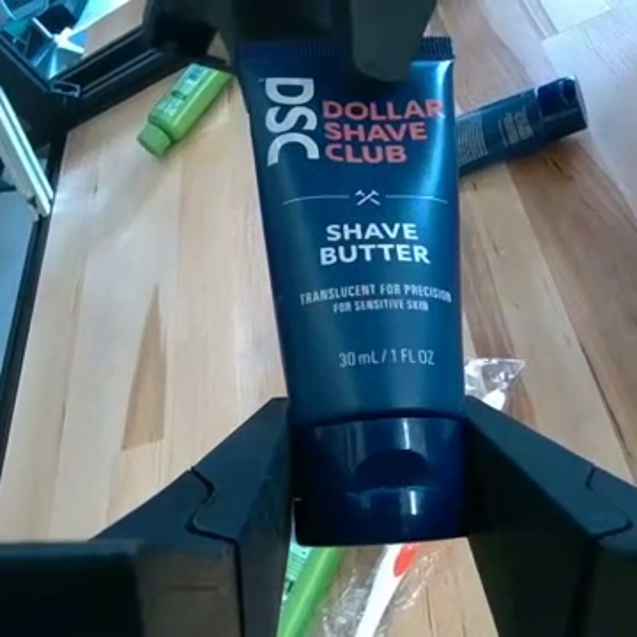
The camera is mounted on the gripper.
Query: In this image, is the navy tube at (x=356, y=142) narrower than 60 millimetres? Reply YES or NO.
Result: YES
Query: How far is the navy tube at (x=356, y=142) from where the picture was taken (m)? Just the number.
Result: 0.103
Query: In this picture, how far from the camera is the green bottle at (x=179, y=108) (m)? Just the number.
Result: 0.444
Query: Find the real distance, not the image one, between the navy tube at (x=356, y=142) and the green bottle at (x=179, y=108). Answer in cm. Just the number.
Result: 38.5
